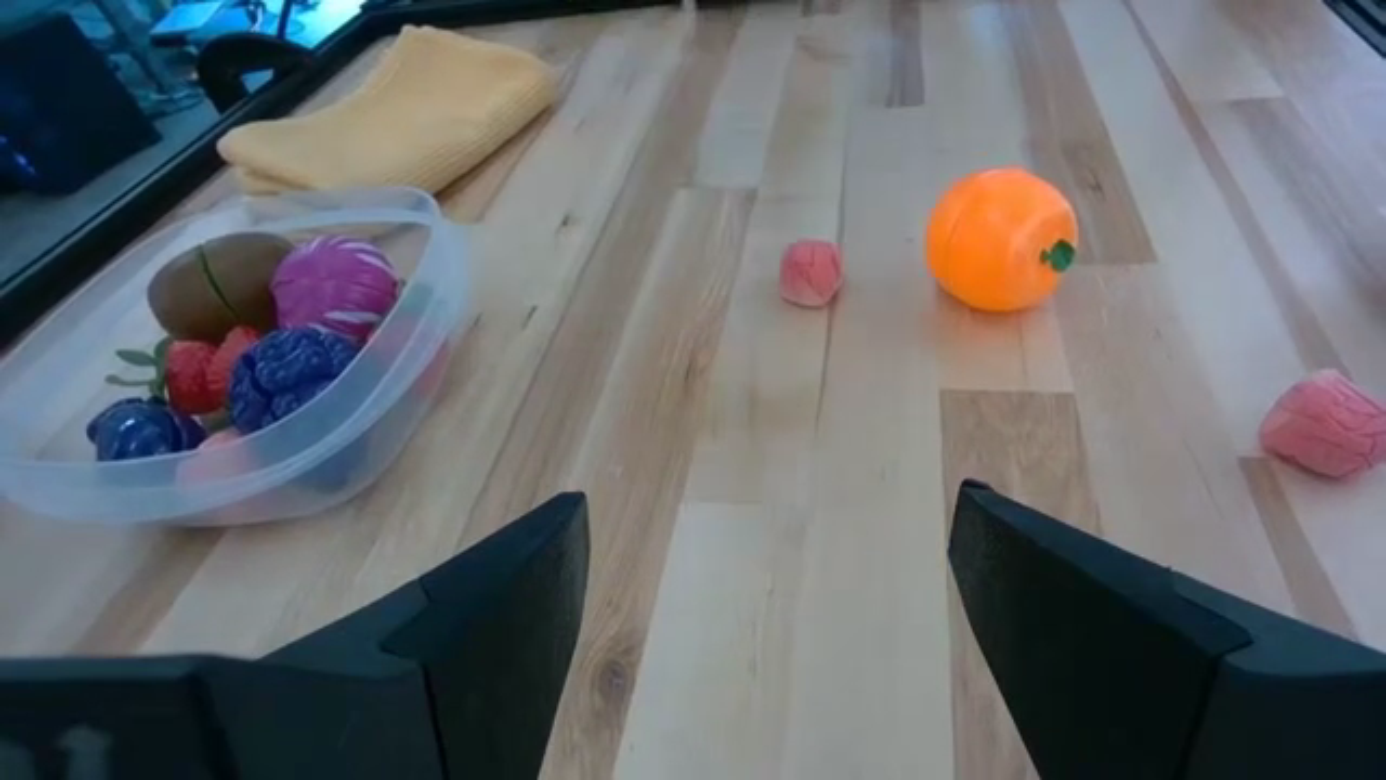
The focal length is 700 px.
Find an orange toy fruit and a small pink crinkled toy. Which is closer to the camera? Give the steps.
Orange toy fruit: at (1003, 224), depth ≈ 26.1 cm
Small pink crinkled toy: at (1326, 421), depth ≈ 20.9 cm
Comparison: 20.9 < 26.1
Closer to the camera: small pink crinkled toy
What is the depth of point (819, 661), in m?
0.206
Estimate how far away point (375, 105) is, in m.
0.478
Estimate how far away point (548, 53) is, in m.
0.578
